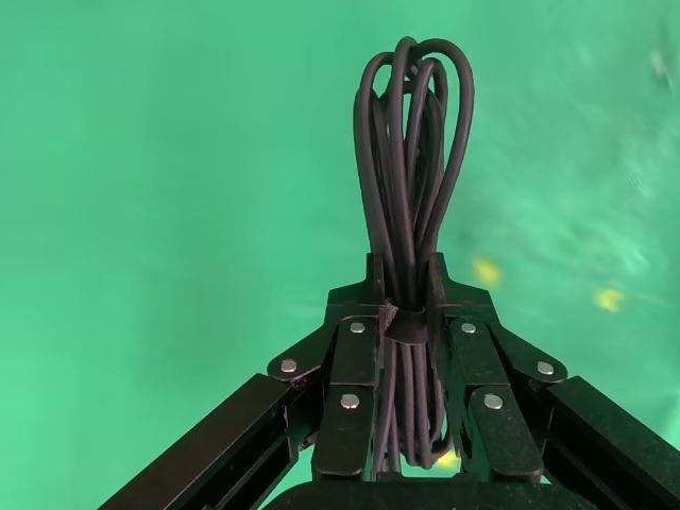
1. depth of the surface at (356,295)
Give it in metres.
about 0.137 m
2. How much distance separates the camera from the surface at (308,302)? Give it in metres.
about 0.286 m
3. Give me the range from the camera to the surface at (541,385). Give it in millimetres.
about 98 mm
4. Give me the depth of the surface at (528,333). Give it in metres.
about 0.303 m
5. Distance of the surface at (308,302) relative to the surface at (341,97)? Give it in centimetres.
about 12.4 cm
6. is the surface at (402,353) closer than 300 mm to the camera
yes
